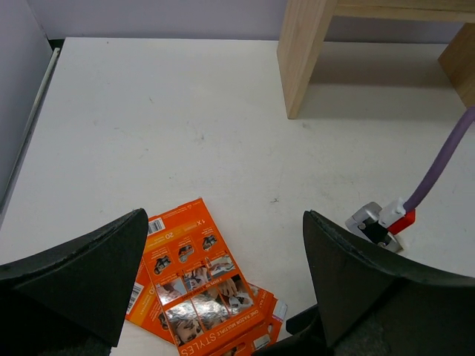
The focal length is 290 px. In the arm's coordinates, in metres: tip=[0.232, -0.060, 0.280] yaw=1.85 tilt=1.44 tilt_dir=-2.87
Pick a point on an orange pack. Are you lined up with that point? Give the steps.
Orange pack: at (210, 308)
Going straight down, the gripper lands at: (218, 295)
Gap right in the image ≈ -0.008 m
Gap up in the image ≈ -0.014 m
Image right, in the arm's axes = (cos(yaw), sin(yaw)) = (cos(1.85), sin(1.85)) = (-0.276, 0.961)
Image up, in the arm's axes = (-sin(yaw), cos(yaw)) = (-0.961, -0.276)
Move = gap right × image right + gap up × image up = -0.008 × (-0.276, 0.961) + (-0.014) × (-0.961, -0.276) = (0.016, -0.004) m
New position = tip + move = (0.232, -0.060) + (0.016, -0.004) = (0.248, -0.064) m
Distance to move = √(0.016² + (-0.004)²) = 0.016 m
Lined up (within 0.02 m)? 0.016 < 0.02, so yes
